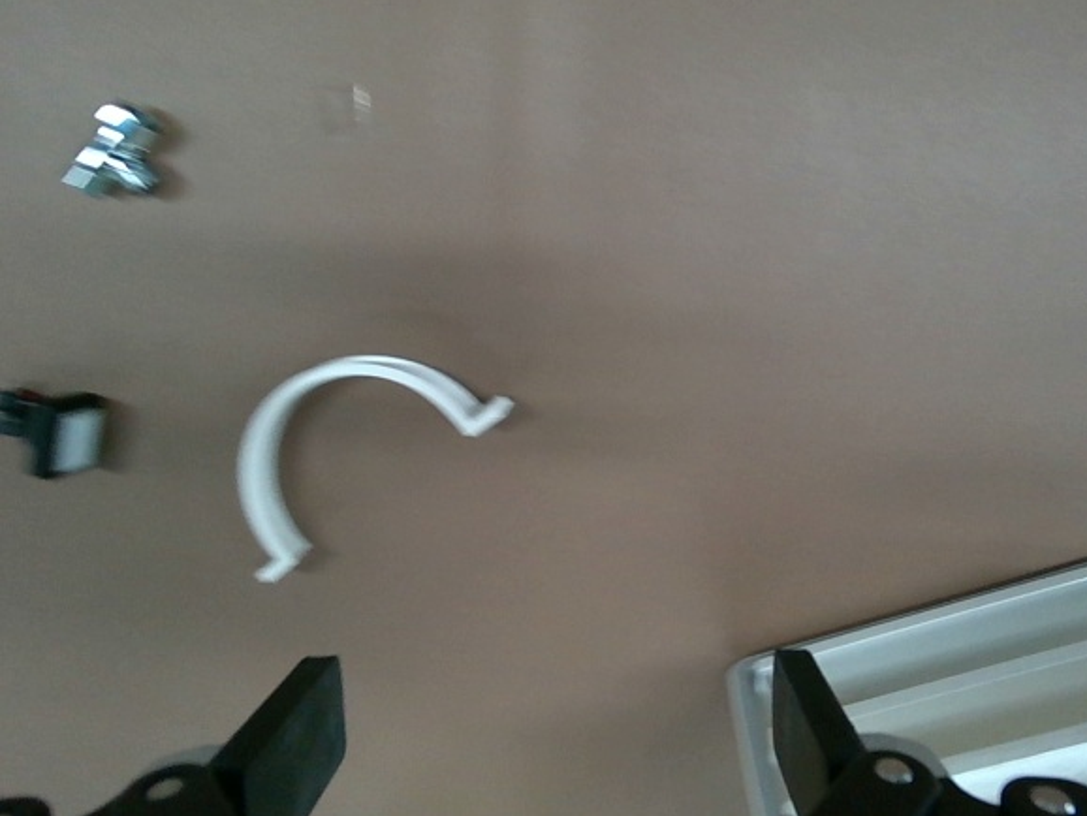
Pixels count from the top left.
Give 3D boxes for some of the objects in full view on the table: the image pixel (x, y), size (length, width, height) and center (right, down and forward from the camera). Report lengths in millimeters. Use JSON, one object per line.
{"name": "white curved plastic part", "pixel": [264, 508], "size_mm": [198, 95, 21], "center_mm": [-125, 18, 469]}

